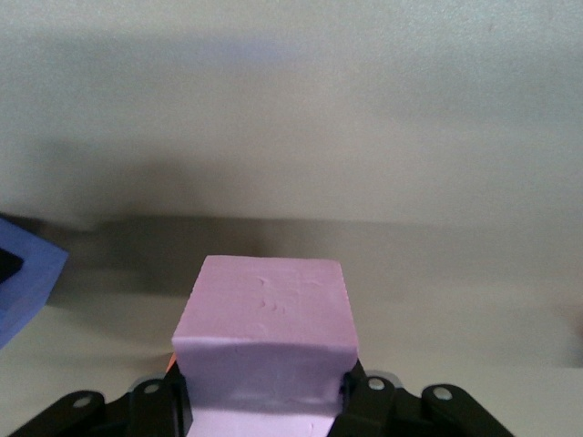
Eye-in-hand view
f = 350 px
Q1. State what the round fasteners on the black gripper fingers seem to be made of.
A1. Metal

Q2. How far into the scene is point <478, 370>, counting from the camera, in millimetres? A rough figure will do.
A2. About 289 millimeters.

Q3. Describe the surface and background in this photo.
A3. A plain, pale grey-beige surface with soft shadows across it.

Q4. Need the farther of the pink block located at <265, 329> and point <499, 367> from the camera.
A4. Point <499, 367>, by depth.

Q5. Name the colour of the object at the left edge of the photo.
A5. Blue

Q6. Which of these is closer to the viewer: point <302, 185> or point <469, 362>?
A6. point <302, 185>

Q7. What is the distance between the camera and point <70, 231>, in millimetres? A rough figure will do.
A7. Its depth is about 227 millimeters.

